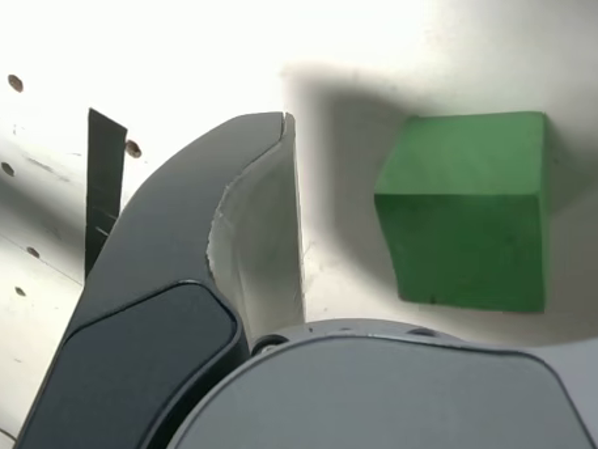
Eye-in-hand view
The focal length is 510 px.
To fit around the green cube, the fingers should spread 3.9 cm.
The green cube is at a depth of 12.3 cm.
